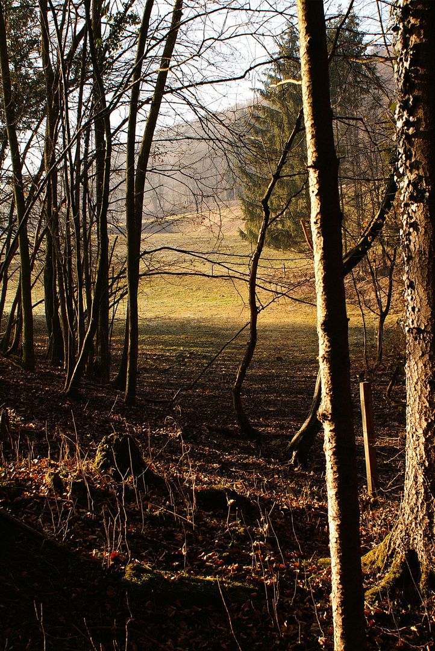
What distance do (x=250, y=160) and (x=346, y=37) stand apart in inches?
86.3

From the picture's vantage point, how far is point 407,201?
2.62 metres

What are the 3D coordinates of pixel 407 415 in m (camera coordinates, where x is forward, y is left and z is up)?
(2.74, -1.26, -0.59)

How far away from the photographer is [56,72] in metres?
6.45

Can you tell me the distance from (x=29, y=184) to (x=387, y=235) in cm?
730

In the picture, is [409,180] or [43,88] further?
[43,88]

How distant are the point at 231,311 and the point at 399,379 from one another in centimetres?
1557

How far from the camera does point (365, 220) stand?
40.5 ft

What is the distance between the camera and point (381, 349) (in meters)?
11.5

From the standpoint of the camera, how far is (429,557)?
2611 mm

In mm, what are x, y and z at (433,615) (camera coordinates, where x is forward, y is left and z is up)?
(2500, -1306, -1751)

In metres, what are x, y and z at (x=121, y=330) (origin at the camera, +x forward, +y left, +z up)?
(21.88, 5.09, -0.24)

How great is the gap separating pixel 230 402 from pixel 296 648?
718cm

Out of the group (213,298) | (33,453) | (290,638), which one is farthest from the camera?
(213,298)

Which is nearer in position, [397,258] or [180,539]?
[180,539]

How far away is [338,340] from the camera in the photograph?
6.01ft

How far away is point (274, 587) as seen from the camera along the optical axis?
2.57 m

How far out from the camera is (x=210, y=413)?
8.60m

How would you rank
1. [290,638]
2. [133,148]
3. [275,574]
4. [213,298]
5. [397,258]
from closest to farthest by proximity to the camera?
[290,638] < [275,574] < [133,148] < [397,258] < [213,298]

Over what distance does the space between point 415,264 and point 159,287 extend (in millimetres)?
33172

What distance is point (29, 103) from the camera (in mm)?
8570

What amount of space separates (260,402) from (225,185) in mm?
4972
